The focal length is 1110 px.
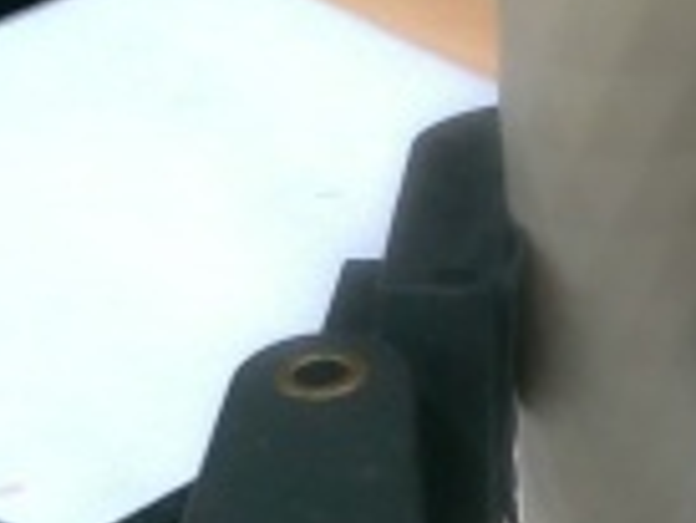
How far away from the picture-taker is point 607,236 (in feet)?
0.268

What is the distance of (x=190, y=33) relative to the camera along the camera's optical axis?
0.414m

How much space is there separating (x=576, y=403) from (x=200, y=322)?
0.212 meters

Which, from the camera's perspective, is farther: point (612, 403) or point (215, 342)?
point (215, 342)

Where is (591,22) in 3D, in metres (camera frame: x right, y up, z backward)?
(0.016, 0.016, -0.072)

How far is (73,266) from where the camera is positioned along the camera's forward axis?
1.042 ft

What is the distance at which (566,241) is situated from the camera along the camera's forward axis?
0.084m

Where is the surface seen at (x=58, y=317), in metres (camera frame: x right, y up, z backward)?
(-0.073, -0.014, -0.303)

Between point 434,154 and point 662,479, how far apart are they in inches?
1.42

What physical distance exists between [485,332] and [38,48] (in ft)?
1.187

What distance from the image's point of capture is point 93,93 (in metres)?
0.386

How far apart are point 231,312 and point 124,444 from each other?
0.154 feet

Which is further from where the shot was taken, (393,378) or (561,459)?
(561,459)

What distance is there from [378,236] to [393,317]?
0.787 feet

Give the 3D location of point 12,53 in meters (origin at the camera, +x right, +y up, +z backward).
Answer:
(-0.116, 0.074, -0.408)

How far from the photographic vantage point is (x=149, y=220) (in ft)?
1.087

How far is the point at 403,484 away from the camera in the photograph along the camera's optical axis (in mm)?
65

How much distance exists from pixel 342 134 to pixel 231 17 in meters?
0.090

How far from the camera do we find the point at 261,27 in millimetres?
416

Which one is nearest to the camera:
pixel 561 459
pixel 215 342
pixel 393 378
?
pixel 393 378

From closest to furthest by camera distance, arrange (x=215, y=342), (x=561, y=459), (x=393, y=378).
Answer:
(x=393, y=378), (x=561, y=459), (x=215, y=342)

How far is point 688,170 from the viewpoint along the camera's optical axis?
76 mm
